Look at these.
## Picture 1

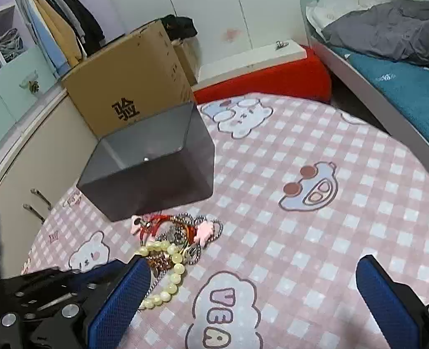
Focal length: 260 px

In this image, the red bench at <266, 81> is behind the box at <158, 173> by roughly 108.9 cm.
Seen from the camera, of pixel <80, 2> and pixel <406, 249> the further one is pixel <80, 2>.
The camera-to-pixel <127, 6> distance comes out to 129.3 cm.
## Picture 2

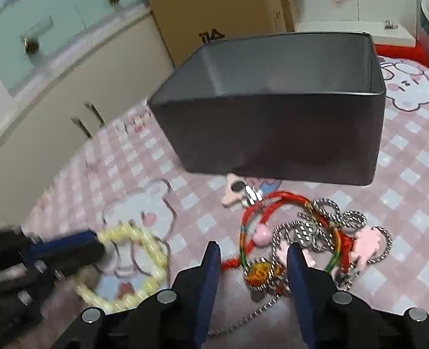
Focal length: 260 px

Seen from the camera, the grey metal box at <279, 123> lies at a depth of 13.4 cm.
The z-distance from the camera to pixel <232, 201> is 16.7 cm.
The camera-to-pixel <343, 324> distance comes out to 5.9 cm.
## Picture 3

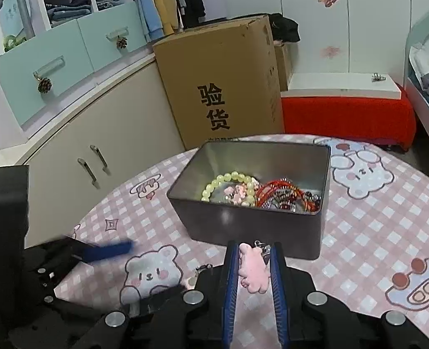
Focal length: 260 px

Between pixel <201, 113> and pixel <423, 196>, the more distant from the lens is pixel <201, 113>.
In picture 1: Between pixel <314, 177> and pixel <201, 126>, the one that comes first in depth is pixel <314, 177>.
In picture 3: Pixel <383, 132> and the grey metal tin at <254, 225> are 134.3 cm apart.
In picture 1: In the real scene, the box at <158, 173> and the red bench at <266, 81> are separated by 124.8 cm, point to point.
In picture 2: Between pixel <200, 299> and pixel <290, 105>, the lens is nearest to pixel <200, 299>.
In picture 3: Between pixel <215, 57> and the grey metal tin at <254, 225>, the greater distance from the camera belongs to pixel <215, 57>.
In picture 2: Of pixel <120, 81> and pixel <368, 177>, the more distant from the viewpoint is pixel <120, 81>.
